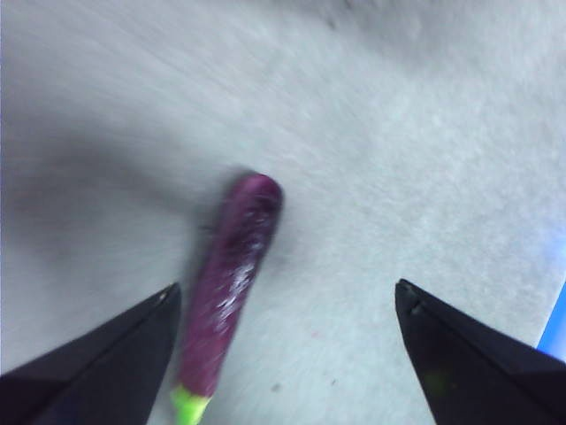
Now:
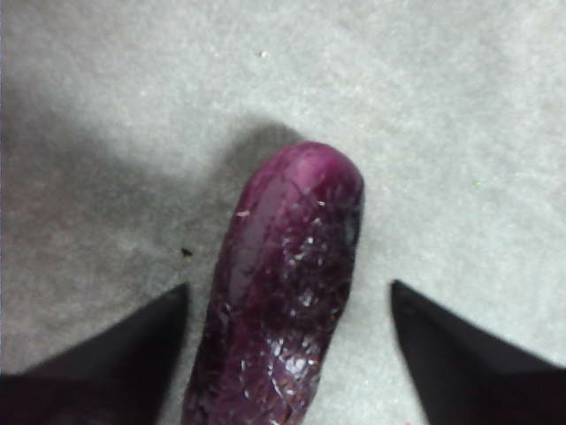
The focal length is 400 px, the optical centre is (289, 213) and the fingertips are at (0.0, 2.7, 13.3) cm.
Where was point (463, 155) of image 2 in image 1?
[348, 189]
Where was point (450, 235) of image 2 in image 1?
[340, 229]
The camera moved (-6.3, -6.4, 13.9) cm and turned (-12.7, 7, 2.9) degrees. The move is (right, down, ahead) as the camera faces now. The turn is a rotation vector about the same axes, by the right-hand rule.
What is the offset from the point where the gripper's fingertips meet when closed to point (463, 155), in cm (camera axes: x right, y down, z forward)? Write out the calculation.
Same point in image 1: (348, 189)
Lens distortion: small
With the camera's turn undone = (348, 189) rotated by (12.7, -7, -2.9) degrees = (296, 96)
Disparity in x = 296 - 463 = -167 px
Pixels from centre = 296 - 289 = 7 px
Depth = (focal length × move right - pixels from centre × move ahead) / disparity = (400 × (-6.3) - 7 × 13.9) / (-167) = (-2520 - 97.3) / (-167) = -2617.3 / (-167) = 15.7 cm
Right of the camera = (x - centre x) × depth / focal length = (463 - 289) × 15.7 / 400 = 6.8 cm
Down from the camera = (y - centre y) × depth / focal length = (155 - 213) × 15.7 / 400 = -2.3 cm
Offset = (right, down, depth) - fingertips = (6.8, -2.3, 15.7) - (0.0, 2.7, 13.3) = (6.8, -5.0, 2.4) cm
Between the fingers? no
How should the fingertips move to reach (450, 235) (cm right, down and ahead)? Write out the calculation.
Same point in image 1: (340, 229)
Lens distortion: small
With the camera's turn undone = (340, 229) rotated by (12.7, -7, -2.9) degrees = (290, 138)
Disparity in x = 290 - 450 = -160 px
Pixels from centre = 290 - 289 = 1 px
Depth = (focal length × move right - pixels from centre × move ahead) / disparity = (400 × (-6.3) - 1 × 13.9) / (-160) = (-2520 - 13.9) / (-160) = -2533.9 / (-160) = 15.8 cm
Right of the camera = (x - centre x) × depth / focal length = (450 - 289) × 15.8 / 400 = 6.4 cm
Down from the camera = (y - centre y) × depth / focal length = (235 - 213) × 15.8 / 400 = 0.9 cm
Offset = (right, down, depth) - fingertips = (6.4, 0.9, 15.8) - (0.0, 2.7, 13.3) = (6.4, -1.8, 2.5) cm
Between the fingers? no
